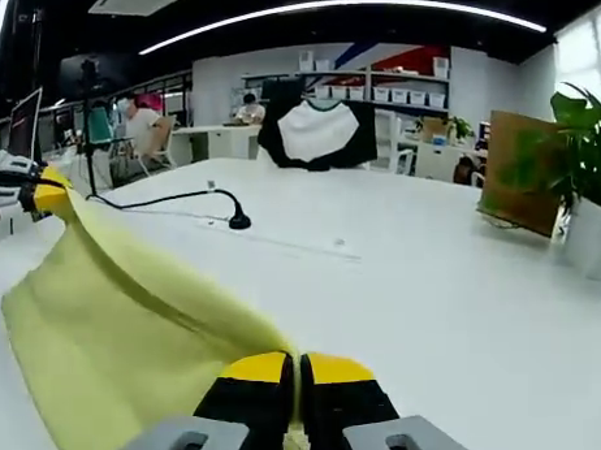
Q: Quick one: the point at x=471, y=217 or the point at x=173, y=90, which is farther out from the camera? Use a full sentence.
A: Checking the point at x=173, y=90 against the point at x=471, y=217, the farther from the camera turns out to be the point at x=173, y=90.
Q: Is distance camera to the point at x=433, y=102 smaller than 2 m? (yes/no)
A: No
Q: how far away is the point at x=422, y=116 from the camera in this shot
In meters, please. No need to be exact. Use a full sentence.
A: The camera is separated from the point at x=422, y=116 by 4.1 m.
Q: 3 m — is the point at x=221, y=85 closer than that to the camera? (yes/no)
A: No
